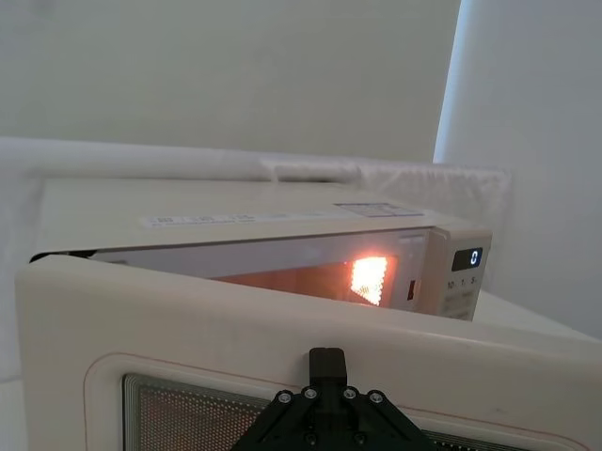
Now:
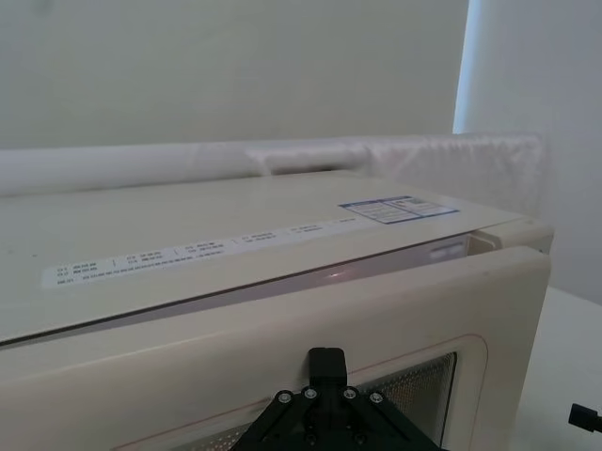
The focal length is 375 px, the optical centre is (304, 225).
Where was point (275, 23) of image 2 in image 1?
[289, 59]
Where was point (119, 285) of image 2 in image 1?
[194, 228]
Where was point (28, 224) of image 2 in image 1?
[107, 193]
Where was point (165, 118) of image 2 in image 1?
[193, 128]
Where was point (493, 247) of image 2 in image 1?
[444, 239]
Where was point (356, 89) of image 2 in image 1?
[352, 118]
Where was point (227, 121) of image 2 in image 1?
[243, 135]
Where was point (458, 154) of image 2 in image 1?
[434, 180]
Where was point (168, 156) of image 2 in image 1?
[200, 157]
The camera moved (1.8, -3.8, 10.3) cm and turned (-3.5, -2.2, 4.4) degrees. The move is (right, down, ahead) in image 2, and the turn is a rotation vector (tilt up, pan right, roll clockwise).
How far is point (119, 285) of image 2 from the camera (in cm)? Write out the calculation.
Same point in image 1: (194, 228)
Lens distortion: small
Corrected for the turn = (194, 228) rotated by (3.5, 2.2, -4.4) degrees = (209, 213)
Shift in x = 209 - 119 = 90 px
Pixels from centre = 209 - 304 = -95 px
Depth = (focal length × move right - pixels from centre × move ahead) / shift = (375 × 1.8 - (-95) × 10.3) / 90 = (675 - (-978.5)) / 90 = 1653.5 / 90 = 18.4 cm
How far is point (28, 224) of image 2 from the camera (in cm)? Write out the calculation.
Same point in image 1: (107, 193)
Lens distortion: small
Corrected for the turn = (107, 193) rotated by (3.5, 2.2, -4.4) degrees = (121, 185)
Shift in x = 121 - 28 = 93 px
Pixels from centre = 121 - 304 = -183 px
Depth = (focal length × move right - pixels from centre × move ahead) / shift = (375 × 1.8 - (-183) × 10.3) / 93 = (675 - (-1884.9)) / 93 = 2559.9 / 93 = 27.5 cm
